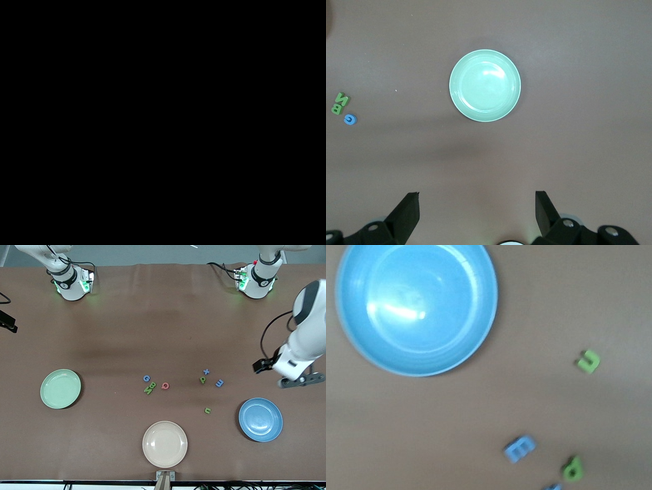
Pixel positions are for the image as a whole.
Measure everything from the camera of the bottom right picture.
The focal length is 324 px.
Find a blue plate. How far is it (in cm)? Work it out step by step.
Location: (416, 292)
Opposite edges: (335, 292), (498, 292)
Size in the image = 498 - 335 = 163 px
Real size ≈ 20.1 cm
Depth = focal length * real size / size in the image = 324 * 20.1 / 163 = 40.0 cm
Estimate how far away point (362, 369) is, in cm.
44.2
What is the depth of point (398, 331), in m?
0.424
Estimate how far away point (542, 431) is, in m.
0.453
